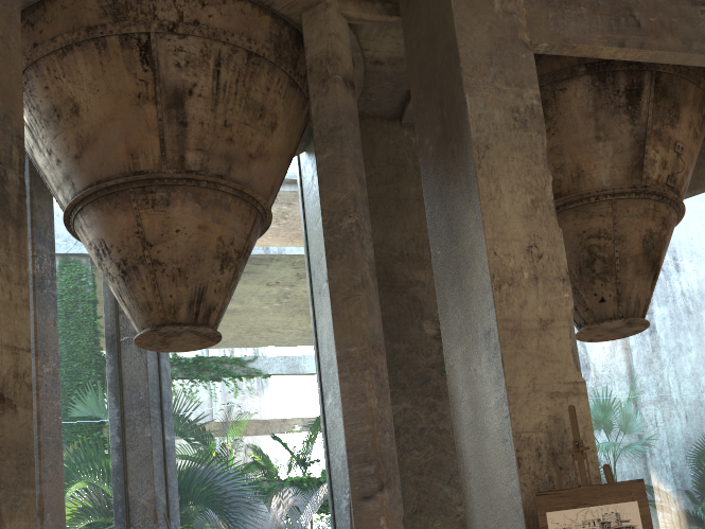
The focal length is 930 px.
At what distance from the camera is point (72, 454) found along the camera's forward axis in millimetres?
39052

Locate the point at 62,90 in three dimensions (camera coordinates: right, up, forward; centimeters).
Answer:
(-255, 149, 868)

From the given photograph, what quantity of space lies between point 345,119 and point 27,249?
2.92 metres

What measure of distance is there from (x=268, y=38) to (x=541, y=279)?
378 centimetres

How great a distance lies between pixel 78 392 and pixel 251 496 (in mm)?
10853

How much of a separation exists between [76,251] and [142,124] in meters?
39.9

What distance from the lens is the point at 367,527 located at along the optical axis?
7.28 metres

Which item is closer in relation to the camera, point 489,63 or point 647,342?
point 489,63

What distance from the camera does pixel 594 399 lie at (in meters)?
52.7

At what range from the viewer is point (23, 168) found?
7.77m

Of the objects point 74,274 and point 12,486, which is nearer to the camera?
point 12,486

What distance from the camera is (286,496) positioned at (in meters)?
42.5

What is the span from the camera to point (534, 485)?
612 cm

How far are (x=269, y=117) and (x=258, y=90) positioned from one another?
28 centimetres

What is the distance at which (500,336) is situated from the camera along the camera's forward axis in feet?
21.3

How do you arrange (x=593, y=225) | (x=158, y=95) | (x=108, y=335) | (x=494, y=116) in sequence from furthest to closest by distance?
(x=108, y=335)
(x=593, y=225)
(x=158, y=95)
(x=494, y=116)

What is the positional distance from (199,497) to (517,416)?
3599cm

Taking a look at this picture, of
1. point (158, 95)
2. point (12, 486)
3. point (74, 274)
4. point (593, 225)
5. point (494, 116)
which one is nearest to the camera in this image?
point (12, 486)

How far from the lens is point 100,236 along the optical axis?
29.1 ft

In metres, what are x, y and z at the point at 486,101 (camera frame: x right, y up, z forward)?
(1.00, 1.20, 7.19)

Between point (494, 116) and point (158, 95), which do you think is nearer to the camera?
point (494, 116)

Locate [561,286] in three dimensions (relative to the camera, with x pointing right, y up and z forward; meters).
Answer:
(1.51, -0.16, 6.75)

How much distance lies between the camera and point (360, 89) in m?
10.4
